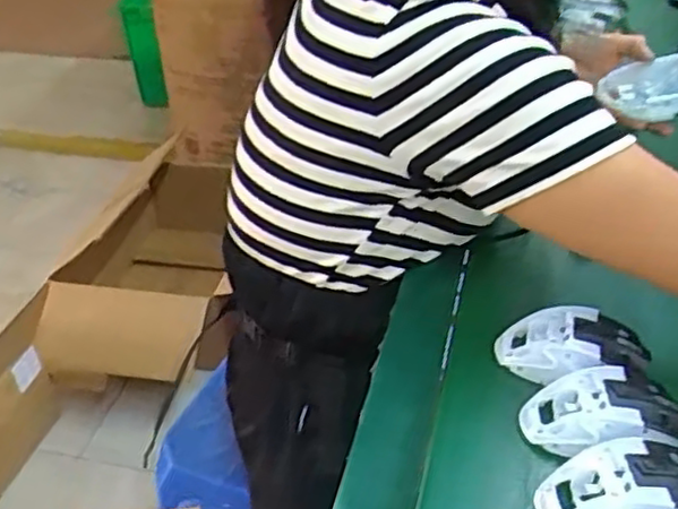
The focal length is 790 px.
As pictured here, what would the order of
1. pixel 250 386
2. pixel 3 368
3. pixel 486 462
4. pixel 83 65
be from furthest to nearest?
1. pixel 83 65
2. pixel 3 368
3. pixel 250 386
4. pixel 486 462

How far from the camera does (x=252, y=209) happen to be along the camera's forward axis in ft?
2.367

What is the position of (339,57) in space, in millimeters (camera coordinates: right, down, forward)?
(0, -154, 618)

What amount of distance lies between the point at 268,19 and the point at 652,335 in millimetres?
1351

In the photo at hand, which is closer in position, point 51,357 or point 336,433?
point 336,433

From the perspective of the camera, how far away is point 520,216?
0.589 metres

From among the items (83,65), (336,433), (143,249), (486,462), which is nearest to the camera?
(486,462)

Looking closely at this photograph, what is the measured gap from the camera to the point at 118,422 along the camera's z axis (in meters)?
1.572

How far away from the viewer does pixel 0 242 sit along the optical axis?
205.1cm

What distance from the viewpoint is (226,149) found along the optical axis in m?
2.118

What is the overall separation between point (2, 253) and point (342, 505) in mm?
1732

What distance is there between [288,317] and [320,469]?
0.483 ft

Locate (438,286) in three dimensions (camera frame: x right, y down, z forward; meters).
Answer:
(0.091, 0.029, 0.713)

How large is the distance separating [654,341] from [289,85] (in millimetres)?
362

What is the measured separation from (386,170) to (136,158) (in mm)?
1701

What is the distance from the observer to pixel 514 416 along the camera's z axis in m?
0.572

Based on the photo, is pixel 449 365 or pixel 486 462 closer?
pixel 486 462

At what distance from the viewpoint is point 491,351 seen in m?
0.624

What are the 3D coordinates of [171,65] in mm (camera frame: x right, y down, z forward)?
(-405, -458, 1934)

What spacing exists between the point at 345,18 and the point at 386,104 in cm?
7.8

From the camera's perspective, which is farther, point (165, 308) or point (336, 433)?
point (165, 308)

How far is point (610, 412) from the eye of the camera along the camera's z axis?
1.759 feet

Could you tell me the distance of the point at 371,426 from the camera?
0.582m
